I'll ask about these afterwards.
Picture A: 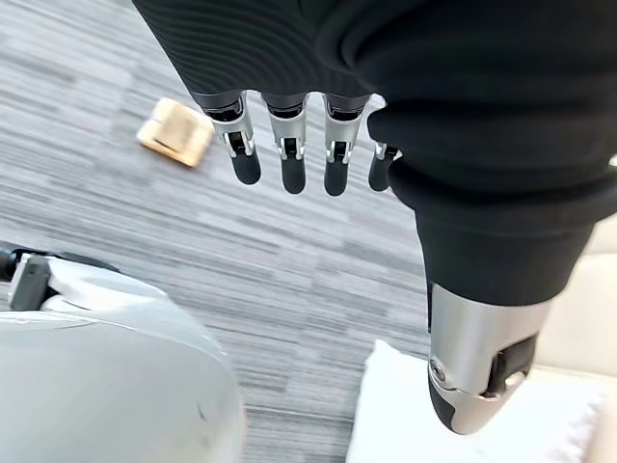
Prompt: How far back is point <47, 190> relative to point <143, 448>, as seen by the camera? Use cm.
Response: 37.2

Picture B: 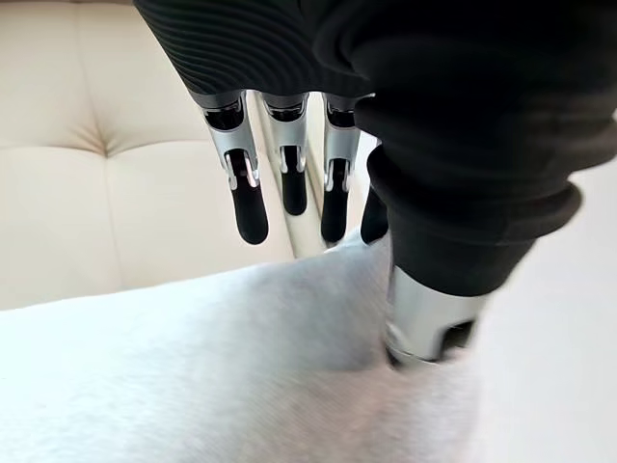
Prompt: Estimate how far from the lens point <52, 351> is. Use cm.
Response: 14.9

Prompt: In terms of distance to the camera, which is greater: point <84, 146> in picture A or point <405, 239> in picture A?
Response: point <405, 239> in picture A

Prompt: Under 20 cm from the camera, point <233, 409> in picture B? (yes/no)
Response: yes

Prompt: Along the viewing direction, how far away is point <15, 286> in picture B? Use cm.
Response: 29.9

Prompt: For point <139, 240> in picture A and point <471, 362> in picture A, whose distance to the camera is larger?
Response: point <139, 240> in picture A

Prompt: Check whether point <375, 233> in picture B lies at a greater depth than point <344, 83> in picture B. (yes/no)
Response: yes

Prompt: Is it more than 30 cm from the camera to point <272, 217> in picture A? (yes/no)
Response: yes

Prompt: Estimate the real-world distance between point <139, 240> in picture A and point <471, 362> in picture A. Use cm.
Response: 61.9

